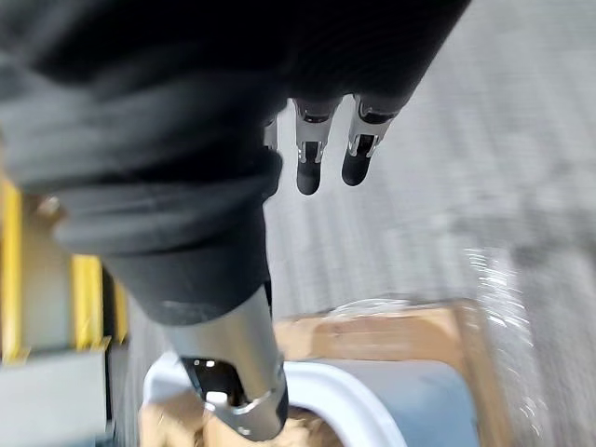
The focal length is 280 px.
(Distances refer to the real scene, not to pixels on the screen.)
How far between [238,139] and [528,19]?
69.7cm

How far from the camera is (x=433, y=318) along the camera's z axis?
0.550m

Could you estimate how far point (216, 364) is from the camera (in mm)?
95

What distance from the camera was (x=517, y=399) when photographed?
0.444m

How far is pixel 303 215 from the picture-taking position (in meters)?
0.844

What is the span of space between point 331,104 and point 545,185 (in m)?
0.518

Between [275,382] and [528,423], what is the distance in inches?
21.75

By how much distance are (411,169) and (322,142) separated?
0.529 m

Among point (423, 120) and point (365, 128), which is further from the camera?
point (423, 120)

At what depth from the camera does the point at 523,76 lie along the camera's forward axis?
480 millimetres

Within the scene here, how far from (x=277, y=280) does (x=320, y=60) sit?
2.834 feet

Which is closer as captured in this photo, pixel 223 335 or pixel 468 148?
pixel 223 335

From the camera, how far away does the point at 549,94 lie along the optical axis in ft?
1.482

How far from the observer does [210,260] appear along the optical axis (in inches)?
2.75

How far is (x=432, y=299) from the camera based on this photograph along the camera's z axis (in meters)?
0.555

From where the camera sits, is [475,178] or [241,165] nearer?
[241,165]

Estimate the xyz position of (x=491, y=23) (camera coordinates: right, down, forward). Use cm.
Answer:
(38.2, -39.0, 52.1)

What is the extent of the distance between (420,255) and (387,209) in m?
0.126

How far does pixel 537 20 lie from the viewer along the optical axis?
470 mm

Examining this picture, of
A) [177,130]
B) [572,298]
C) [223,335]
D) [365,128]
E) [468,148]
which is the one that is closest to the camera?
[177,130]

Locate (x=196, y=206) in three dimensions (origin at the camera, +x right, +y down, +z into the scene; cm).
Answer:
(-2.0, -0.6, 6.2)

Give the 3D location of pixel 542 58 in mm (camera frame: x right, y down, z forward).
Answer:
(427, -291, 462)

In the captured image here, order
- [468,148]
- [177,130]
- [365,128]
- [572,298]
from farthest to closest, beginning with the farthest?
[468,148] → [572,298] → [365,128] → [177,130]
